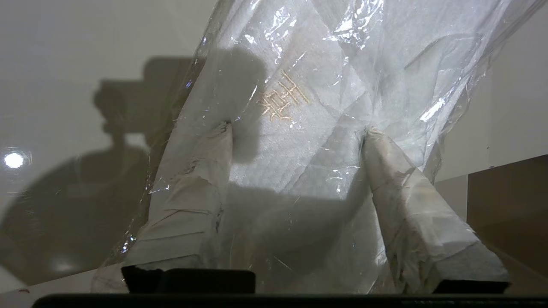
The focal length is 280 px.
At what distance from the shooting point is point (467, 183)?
1.269ft

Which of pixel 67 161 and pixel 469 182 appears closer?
pixel 67 161

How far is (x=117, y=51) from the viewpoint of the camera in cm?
24.5

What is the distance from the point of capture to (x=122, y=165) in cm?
28.3

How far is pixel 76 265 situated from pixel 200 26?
0.979 ft

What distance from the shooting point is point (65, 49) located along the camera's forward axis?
237 mm

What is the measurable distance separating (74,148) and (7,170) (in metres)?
0.065

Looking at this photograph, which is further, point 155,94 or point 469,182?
point 469,182

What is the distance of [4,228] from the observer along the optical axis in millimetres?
282

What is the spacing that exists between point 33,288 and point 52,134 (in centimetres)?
19.2

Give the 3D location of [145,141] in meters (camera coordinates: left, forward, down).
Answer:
(0.134, 0.280, -0.013)

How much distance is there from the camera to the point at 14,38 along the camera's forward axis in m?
0.228

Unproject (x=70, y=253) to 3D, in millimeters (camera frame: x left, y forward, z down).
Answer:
(232, 306, 112)

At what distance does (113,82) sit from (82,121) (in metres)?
0.049

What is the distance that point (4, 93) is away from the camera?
23.9 cm

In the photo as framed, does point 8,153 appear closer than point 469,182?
Yes

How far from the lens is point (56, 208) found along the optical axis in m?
0.285

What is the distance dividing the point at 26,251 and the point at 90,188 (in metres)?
0.105

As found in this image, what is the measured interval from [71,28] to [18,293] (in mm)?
301

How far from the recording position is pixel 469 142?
36.0 centimetres

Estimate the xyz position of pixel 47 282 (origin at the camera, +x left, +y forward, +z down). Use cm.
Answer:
(26.5, 31.4, 14.9)
